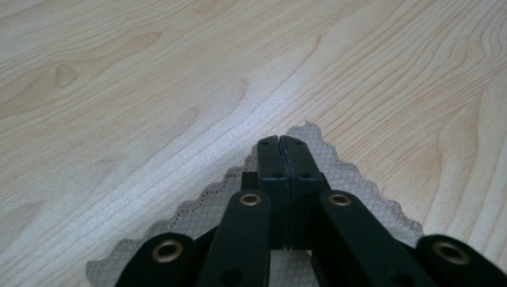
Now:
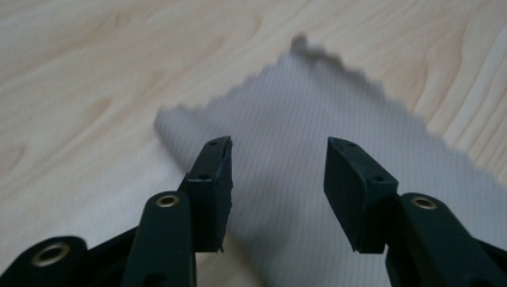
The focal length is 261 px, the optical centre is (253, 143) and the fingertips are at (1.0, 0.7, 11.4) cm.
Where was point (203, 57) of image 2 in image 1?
[173, 137]
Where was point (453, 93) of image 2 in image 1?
[472, 190]
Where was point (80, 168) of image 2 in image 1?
out of view
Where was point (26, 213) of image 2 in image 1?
out of view
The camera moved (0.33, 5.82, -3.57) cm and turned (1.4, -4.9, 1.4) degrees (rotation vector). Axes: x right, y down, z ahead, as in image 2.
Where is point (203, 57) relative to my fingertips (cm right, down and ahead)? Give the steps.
Same point in image 1: (173, 137)
Lens distortion: small
Without the rotation = (173, 137) rotated by (-1.4, 4.9, -1.4) degrees = (197, 145)
Parallax in y = 145 - 57 = 88 px
Pixels from centre = 145 - 143 = 2 px
Depth = (focal length * move down - pixels from centre * move ahead) / parallax = (261 * 5.82 - 2 * (-3.57)) / 88 = (1519.02 - (-7.14)) / 88 = 1526.16 / 88 = 17.3 cm
Right of the camera = (x - centre x) * depth / focal length = (203 - 253) * 17.3 / 261 = -3.3 cm
Down from the camera = (y - centre y) * depth / focal length = (57 - 143) * 17.3 / 261 = -5.7 cm
Offset = (right, down, depth) - fingertips = (-3.3, -5.7, 17.3) - (1.0, 0.7, 11.4) = (-4.3, -6.4, 5.9) cm
Would closing now pinch that exact spot? no
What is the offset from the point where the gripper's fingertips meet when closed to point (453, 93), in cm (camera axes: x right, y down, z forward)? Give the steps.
Same point in image 1: (472, 190)
Lens distortion: small
Without the rotation = (472, 190) rotated by (-1.4, 4.9, -1.4) degrees = (516, 195)
Parallax in y = 195 - 93 = 102 px
Pixels from centre = 195 - 143 = 52 px
Depth = (focal length * move down - pixels from centre * move ahead) / parallax = (261 * 5.82 - 52 * (-3.57)) / 102 = (1519.02 - (-185.64)) / 102 = 1704.66 / 102 = 16.7 cm
Right of the camera: about 13.0 cm
Down from the camera: about -3.3 cm
Offset = (right, down, depth) - fingertips = (13.0, -3.3, 16.7) - (1.0, 0.7, 11.4) = (12.0, -4.0, 5.3) cm
Would closing now pinch that exact spot? no
